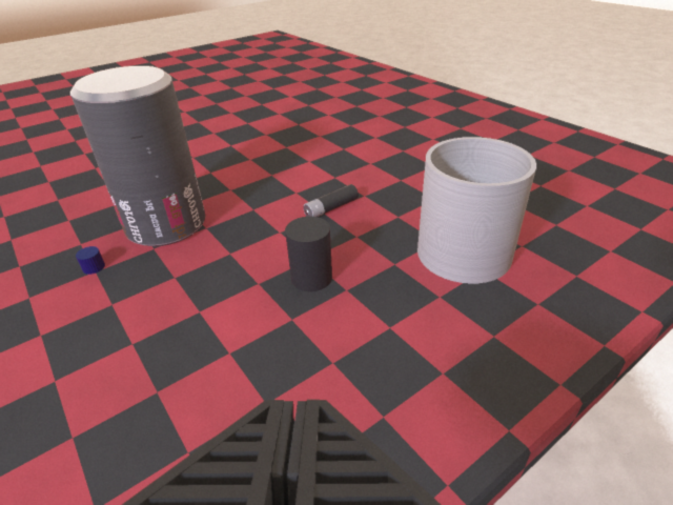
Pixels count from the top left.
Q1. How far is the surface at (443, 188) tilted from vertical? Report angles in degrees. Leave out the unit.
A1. 0

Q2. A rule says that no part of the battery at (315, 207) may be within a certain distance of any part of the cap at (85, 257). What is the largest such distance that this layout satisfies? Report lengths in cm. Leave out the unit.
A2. 16.0

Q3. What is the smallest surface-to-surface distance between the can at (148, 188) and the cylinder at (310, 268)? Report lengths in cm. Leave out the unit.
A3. 9.7

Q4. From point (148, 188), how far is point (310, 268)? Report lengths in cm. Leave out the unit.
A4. 13.4

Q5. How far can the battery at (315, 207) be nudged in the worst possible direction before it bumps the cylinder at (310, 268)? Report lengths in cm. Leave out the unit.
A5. 5.6

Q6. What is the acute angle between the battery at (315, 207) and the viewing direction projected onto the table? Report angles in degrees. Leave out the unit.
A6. 53

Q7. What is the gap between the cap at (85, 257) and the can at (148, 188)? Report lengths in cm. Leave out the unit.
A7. 2.6

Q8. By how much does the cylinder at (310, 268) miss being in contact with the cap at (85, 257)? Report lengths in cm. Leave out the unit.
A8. 14.4

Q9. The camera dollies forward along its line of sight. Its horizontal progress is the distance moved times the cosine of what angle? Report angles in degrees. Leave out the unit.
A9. 38

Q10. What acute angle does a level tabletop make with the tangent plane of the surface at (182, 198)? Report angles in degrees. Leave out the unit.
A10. 90

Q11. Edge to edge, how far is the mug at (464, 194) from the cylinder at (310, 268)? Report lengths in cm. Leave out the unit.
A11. 6.7

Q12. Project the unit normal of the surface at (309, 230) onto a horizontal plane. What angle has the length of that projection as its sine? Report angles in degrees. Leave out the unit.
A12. 0

